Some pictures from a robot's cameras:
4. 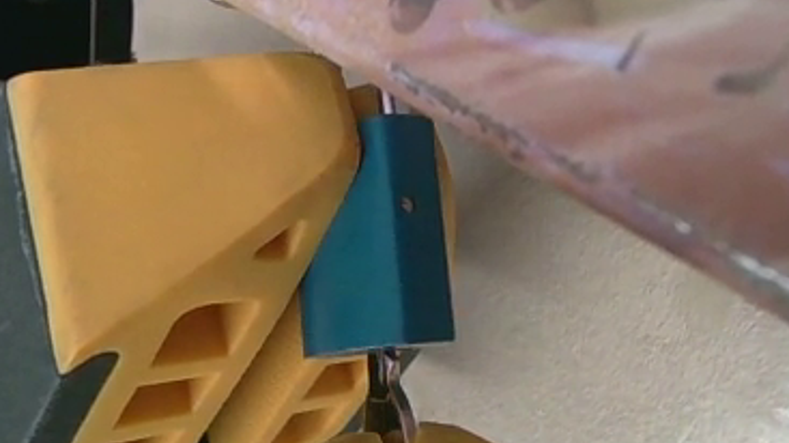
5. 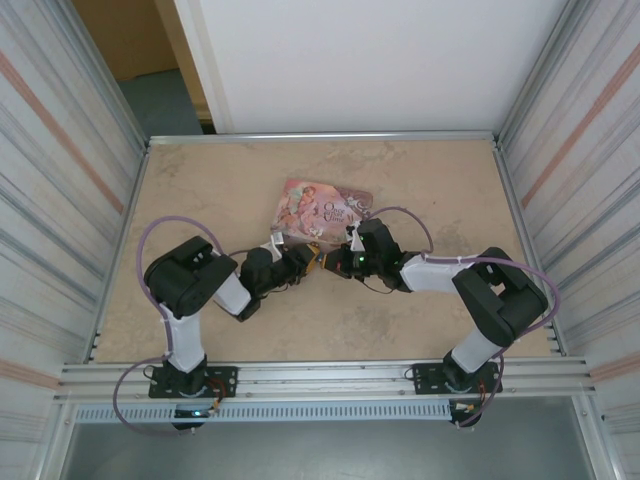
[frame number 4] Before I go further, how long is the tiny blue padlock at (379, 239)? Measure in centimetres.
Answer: 2.5 cm.
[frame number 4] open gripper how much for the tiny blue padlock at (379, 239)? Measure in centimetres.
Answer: 1.4 cm.
